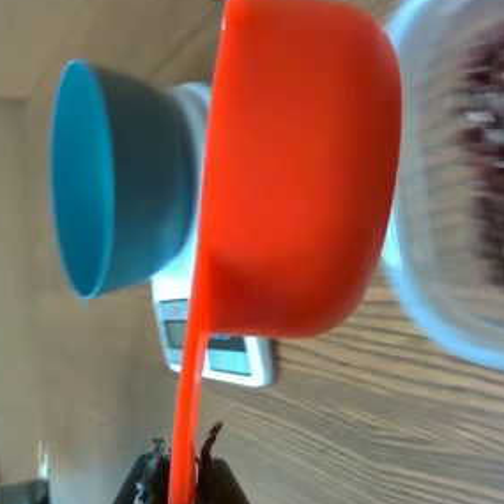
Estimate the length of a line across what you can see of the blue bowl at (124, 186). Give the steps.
Physical size: about 13.3 cm
Opposite edges: (123, 75), (123, 285)
Size in the image = 285 - 75 = 210 px
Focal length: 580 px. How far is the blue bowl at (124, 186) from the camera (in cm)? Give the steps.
Distance from the camera = focal length * physical size / size in the image = 580 * 13.3 / 210 = 36.7 cm
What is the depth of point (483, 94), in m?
0.181
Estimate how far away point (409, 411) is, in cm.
27.6
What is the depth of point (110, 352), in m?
0.709
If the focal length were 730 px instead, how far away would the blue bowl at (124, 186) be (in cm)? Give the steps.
Distance from the camera = focal length * physical size / size in the image = 730 * 13.3 / 210 = 46.2 cm
